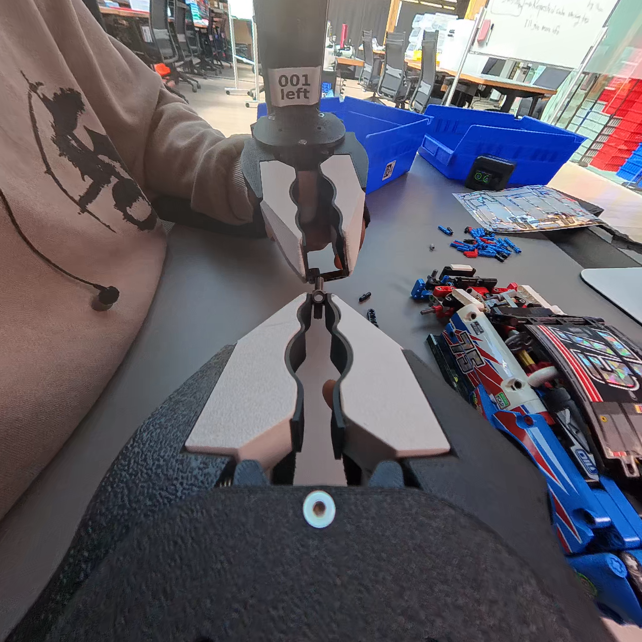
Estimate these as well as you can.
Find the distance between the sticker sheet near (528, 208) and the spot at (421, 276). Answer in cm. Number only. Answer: 31.9
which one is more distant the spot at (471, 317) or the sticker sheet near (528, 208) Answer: sticker sheet near (528, 208)
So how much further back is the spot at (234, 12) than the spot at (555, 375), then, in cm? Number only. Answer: 348.1
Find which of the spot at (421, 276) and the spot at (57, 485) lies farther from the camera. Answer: spot at (421, 276)
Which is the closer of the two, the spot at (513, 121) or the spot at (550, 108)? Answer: spot at (513, 121)
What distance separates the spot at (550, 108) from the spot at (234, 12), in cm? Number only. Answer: 427.6
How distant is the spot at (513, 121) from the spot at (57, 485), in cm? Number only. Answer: 105.4
